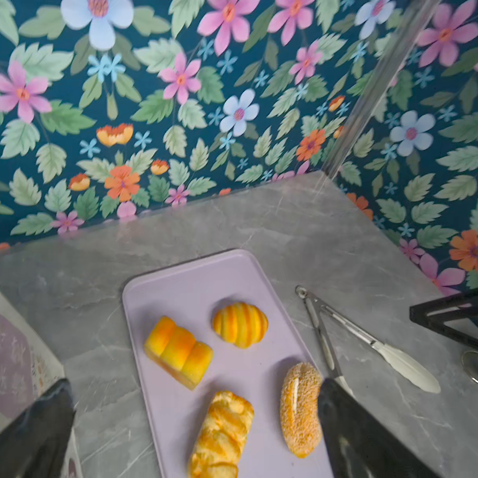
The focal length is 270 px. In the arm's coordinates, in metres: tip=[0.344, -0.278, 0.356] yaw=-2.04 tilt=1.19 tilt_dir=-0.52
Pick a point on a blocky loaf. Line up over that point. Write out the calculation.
Blocky loaf: at (178, 352)
Spot straight below the gripper: (170, 462)
Gap right in the image ~ 0.001 m
Gap up in the image ~ 0.106 m
Image right, in the arm's axes = (cos(yaw), sin(yaw)) = (cos(-2.04), sin(-2.04)) = (-0.452, -0.892)
Image up, in the arm's axes = (-sin(yaw), cos(yaw)) = (0.892, -0.452)
Move = gap right * image right + gap up * image up = 0.001 * (-0.452, -0.892) + 0.106 * (0.892, -0.452) = (0.094, -0.049) m
New position = tip + move = (0.344, -0.278) + (0.094, -0.049) = (0.438, -0.327) m
Distance to move = sqrt(0.094**2 + (-0.049)**2) = 0.106 m
Lined up before moving (within 0.02 m)? 0.106 >= 0.02, so no
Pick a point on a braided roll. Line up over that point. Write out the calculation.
Braided roll: at (222, 435)
Spot straight below the gripper: (170, 462)
Gap right in the image ~ 0.061 m
Gap up in the image ~ 0.023 m
Image right, in the arm's axes = (cos(yaw), sin(yaw)) = (cos(-2.04), sin(-2.04)) = (-0.452, -0.892)
Image up, in the arm's axes = (-sin(yaw), cos(yaw)) = (0.892, -0.452)
Move = gap right * image right + gap up * image up = 0.061 * (-0.452, -0.892) + 0.023 * (0.892, -0.452) = (-0.007, -0.065) m
New position = tip + move = (0.344, -0.278) + (-0.007, -0.065) = (0.337, -0.343) m
Distance to move = sqrt((-0.007)**2 + (-0.065)**2) = 0.065 m
Lined up before moving (within 0.02 m)? 0.065 >= 0.02, so no
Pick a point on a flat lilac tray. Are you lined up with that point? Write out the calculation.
Flat lilac tray: at (182, 280)
Spot straight below the gripper: (170, 462)
Gap right in the image ~ 0.005 m
Gap up in the image ~ 0.256 m
Image right, in the arm's axes = (cos(yaw), sin(yaw)) = (cos(-2.04), sin(-2.04)) = (-0.452, -0.892)
Image up, in the arm's axes = (-sin(yaw), cos(yaw)) = (0.892, -0.452)
Move = gap right * image right + gap up * image up = 0.005 * (-0.452, -0.892) + 0.256 * (0.892, -0.452) = (0.226, -0.120) m
New position = tip + move = (0.344, -0.278) + (0.226, -0.120) = (0.570, -0.398) m
Distance to move = sqrt(0.226**2 + (-0.120)**2) = 0.256 m
Lined up (within 0.02 m)? 0.256 >= 0.02, so no
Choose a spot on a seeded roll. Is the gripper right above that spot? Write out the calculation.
Seeded roll: at (299, 407)
Spot straight below the gripper: (170, 462)
Gap right in the image ~ 0.169 m
Gap up in the image ~ 0.053 m
Image right, in the arm's axes = (cos(yaw), sin(yaw)) = (cos(-2.04), sin(-2.04)) = (-0.452, -0.892)
Image up, in the arm's axes = (-sin(yaw), cos(yaw)) = (0.892, -0.452)
Move = gap right * image right + gap up * image up = 0.169 * (-0.452, -0.892) + 0.053 * (0.892, -0.452) = (-0.029, -0.175) m
New position = tip + move = (0.344, -0.278) + (-0.029, -0.175) = (0.315, -0.453) m
Distance to move = sqrt((-0.029)**2 + (-0.175)**2) = 0.177 m
Lined up (within 0.02 m)? 0.177 >= 0.02, so no
